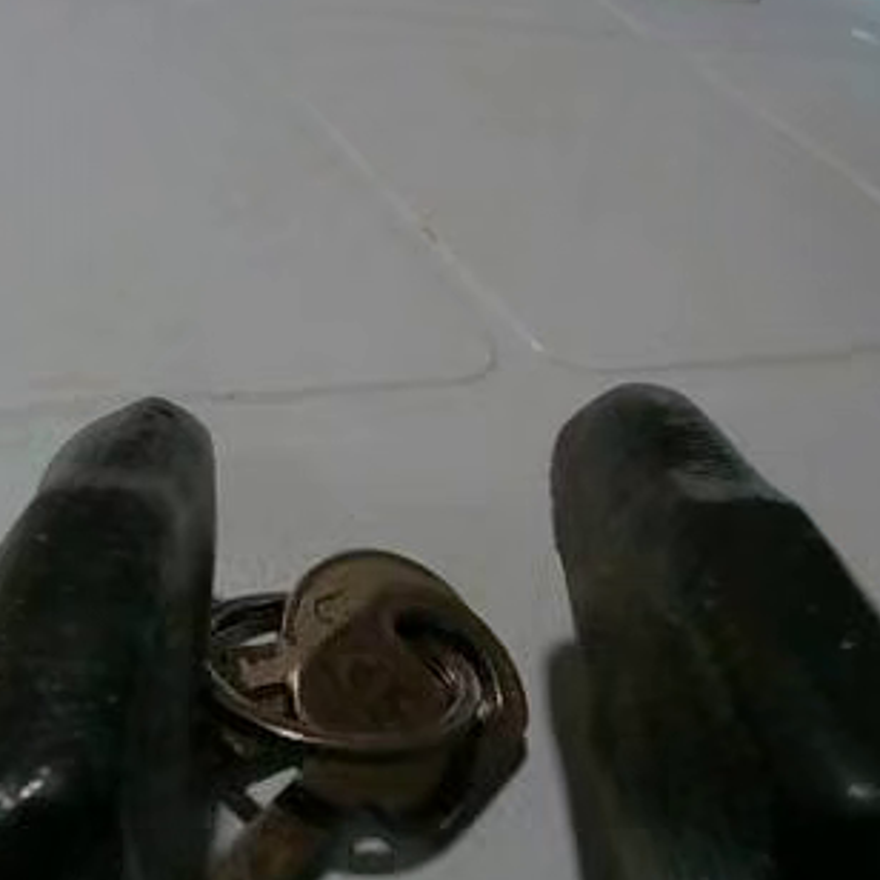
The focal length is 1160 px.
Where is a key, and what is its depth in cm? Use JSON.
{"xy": [364, 681], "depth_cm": 9.8}
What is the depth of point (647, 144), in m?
0.219
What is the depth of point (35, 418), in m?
0.123
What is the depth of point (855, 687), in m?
0.064
